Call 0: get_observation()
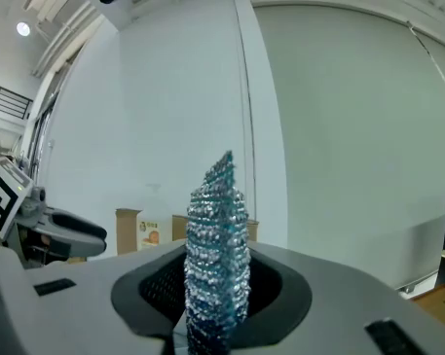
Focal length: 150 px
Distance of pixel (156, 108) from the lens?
about 610 millimeters
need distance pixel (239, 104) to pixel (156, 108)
about 394 millimeters
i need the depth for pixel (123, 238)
about 553 millimeters
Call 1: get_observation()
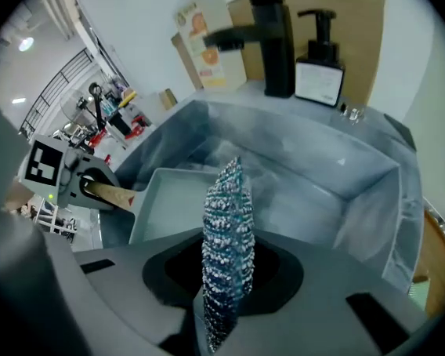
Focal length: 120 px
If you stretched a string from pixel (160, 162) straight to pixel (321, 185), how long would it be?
about 383 millimeters
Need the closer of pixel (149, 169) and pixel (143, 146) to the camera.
pixel (143, 146)
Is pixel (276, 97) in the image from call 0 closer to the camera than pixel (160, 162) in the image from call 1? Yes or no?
no
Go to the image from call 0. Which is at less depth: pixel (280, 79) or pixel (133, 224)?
pixel (133, 224)
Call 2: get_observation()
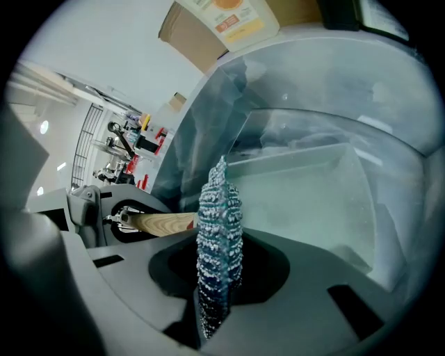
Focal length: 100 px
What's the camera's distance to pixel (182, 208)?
about 216 millimeters
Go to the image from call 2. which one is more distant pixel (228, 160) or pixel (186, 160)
pixel (228, 160)
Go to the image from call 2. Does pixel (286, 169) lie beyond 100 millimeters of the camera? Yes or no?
yes
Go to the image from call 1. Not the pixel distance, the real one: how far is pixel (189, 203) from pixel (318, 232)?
about 244 millimeters
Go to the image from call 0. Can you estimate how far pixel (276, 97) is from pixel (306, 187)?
about 393 millimeters
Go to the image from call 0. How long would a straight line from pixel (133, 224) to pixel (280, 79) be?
about 1009 millimeters
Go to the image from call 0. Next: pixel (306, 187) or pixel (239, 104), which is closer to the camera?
pixel (239, 104)
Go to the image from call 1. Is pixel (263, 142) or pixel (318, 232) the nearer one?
pixel (318, 232)
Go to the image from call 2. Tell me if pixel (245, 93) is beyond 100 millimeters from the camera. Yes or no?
yes
